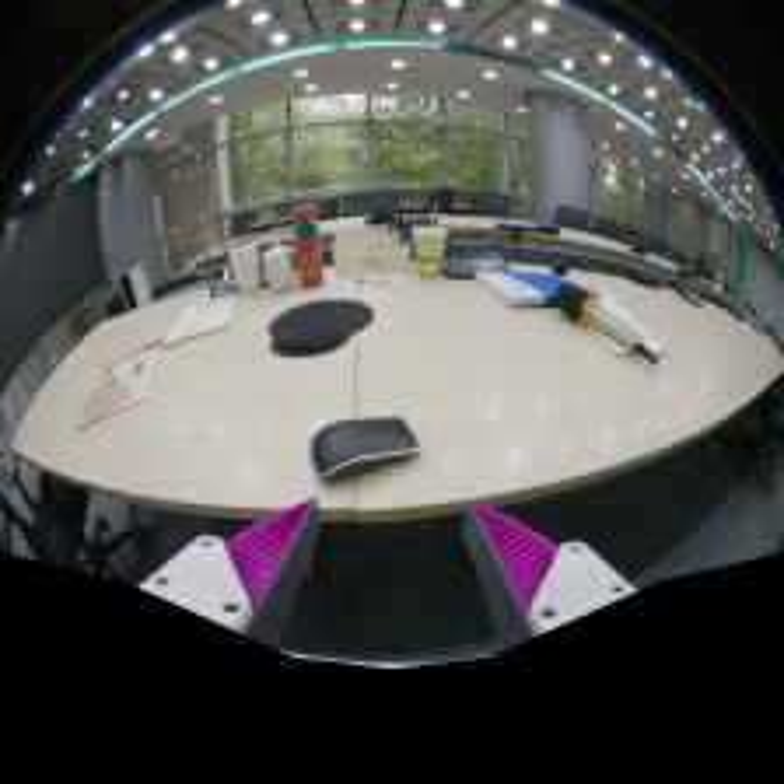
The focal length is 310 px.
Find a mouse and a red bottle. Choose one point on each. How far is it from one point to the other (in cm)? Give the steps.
Mouse: pixel (337, 449), depth ≈ 28.8 cm
Red bottle: pixel (306, 215), depth ≈ 64.5 cm
Offset in the image plane ≈ 51.5 cm
Depth offset = 64.5 - 28.8 = 35.7 cm
Distance = sqrt(offset in the image plane^2 + depth offset^2) = sqrt(51.5^2 + 35.7^2) = 62.7 cm
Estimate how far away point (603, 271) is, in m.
2.583
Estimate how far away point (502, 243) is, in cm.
179.1
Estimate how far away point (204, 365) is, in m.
0.473
